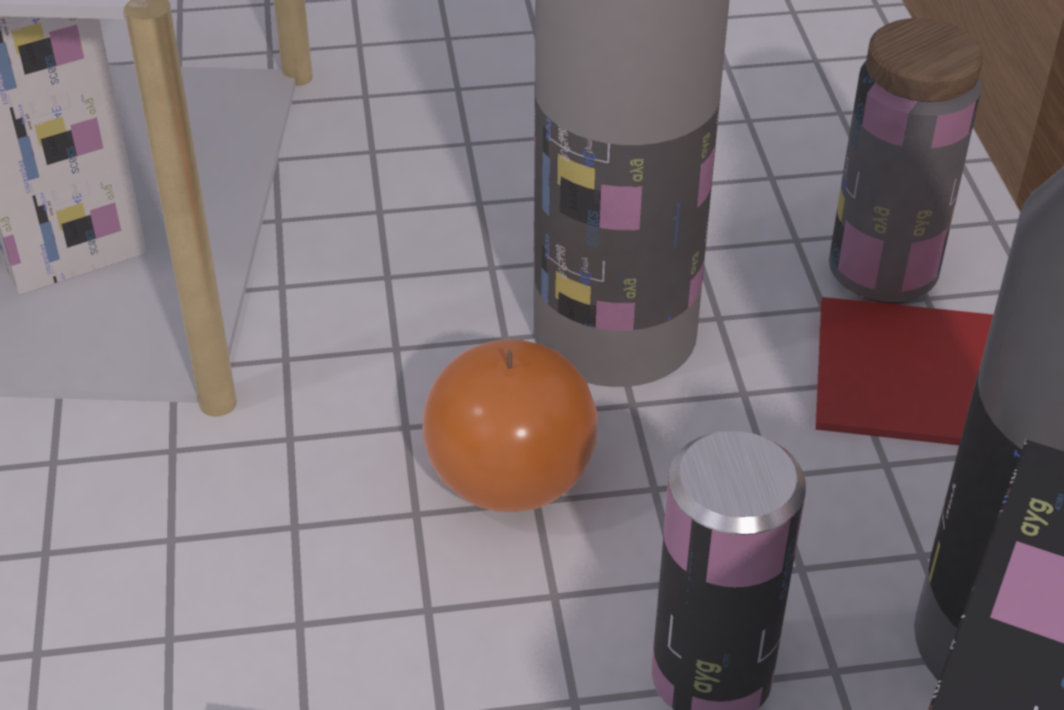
Operator: distance camera the can at pixel (725, 570)
Robot: 64.8 cm
Operator: From the camera's point of view, which is nearer: the spot at pixel (134, 147) or the spot at pixel (325, 597)?
Robot: The spot at pixel (325, 597)
Operator: how far behind the spot at pixel (747, 702), depth-wise, is the jar at pixel (905, 158)?
Robot: 13.3 cm
